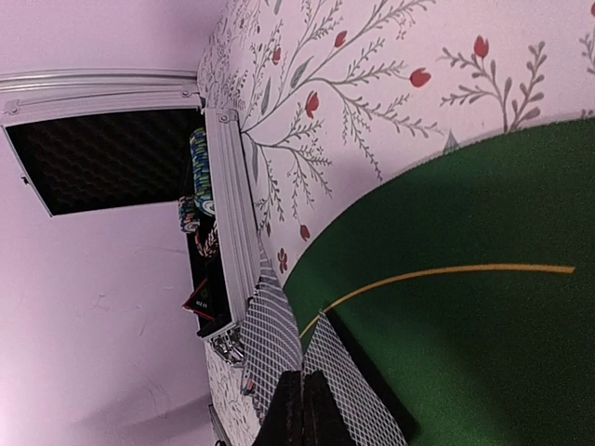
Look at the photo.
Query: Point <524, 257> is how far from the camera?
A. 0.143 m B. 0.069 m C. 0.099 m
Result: B
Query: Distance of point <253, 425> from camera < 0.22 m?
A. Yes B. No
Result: B
